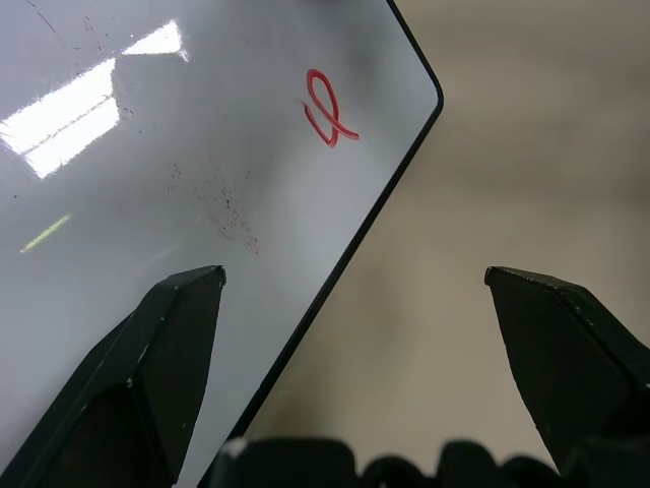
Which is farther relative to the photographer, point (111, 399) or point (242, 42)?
point (242, 42)

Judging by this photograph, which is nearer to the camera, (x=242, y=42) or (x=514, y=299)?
(x=514, y=299)

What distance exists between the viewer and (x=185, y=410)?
74mm

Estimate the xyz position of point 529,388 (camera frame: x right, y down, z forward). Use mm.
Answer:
(44, 30, 84)

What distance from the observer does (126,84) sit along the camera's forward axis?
122 mm

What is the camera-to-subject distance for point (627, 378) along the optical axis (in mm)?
60

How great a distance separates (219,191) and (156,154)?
0.94 inches

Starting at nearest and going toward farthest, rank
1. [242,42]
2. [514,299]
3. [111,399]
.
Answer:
[111,399], [514,299], [242,42]

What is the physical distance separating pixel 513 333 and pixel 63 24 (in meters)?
0.14

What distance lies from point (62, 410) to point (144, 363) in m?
0.01

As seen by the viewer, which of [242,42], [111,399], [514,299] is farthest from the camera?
[242,42]

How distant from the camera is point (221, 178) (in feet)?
0.46

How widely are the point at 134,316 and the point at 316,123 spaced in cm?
12.1

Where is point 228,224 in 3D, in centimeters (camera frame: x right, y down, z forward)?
(-3.4, -0.8, 14.2)

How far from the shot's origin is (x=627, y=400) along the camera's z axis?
6.1cm

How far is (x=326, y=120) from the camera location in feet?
0.57

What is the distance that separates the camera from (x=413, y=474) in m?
0.06

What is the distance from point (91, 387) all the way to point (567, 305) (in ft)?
0.26

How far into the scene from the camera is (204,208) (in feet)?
0.45

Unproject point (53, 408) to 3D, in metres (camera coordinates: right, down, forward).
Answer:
(-0.040, 0.024, 0.059)

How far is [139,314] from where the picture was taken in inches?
2.79

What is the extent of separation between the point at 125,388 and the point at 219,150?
99 mm

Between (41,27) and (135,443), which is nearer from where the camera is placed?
(135,443)
